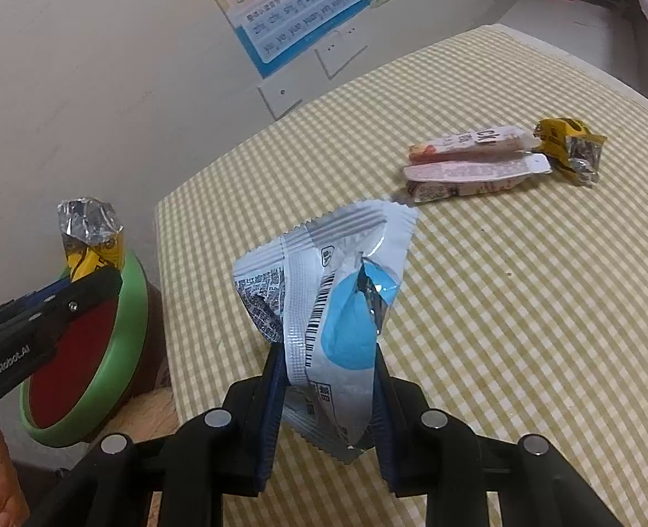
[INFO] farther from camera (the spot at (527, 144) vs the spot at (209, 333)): spot at (209, 333)
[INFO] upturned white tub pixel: Not visible
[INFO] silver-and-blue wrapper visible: True
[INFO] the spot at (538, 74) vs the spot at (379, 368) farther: spot at (538, 74)
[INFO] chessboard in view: False
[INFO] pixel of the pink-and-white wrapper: (472, 168)
